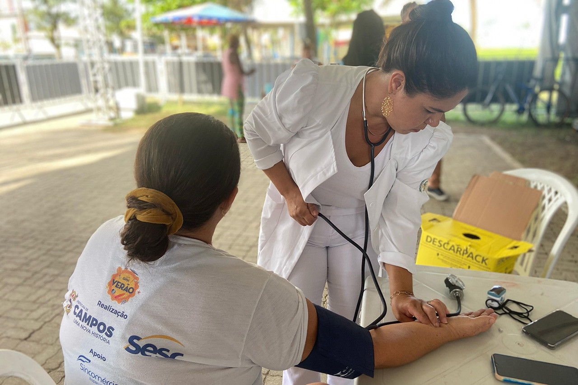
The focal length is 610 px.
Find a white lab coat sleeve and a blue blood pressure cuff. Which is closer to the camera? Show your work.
White lab coat sleeve: pixel (409, 203), depth ≈ 141.7 cm
Blue blood pressure cuff: pixel (340, 347), depth ≈ 114.6 cm
Comparison: 114.6 < 141.7
Closer to the camera: blue blood pressure cuff
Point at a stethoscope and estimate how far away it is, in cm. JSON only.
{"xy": [448, 281], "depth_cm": 140.5}
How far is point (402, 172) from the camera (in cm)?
142.1
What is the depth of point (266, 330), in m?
1.08
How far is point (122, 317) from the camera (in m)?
1.07
